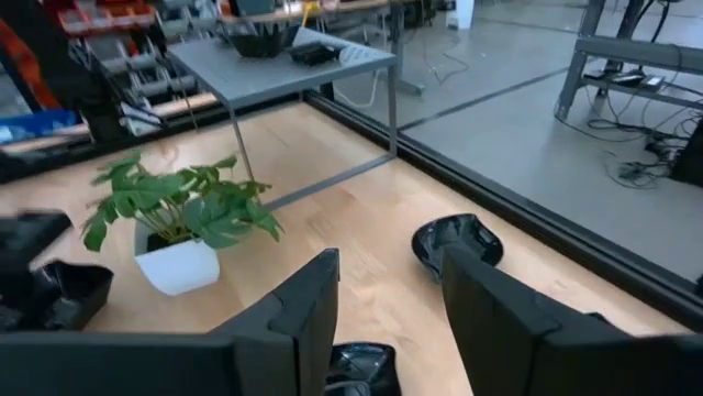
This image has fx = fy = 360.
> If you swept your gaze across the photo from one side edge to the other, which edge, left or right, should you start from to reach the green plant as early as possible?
left
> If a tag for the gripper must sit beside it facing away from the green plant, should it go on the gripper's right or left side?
right
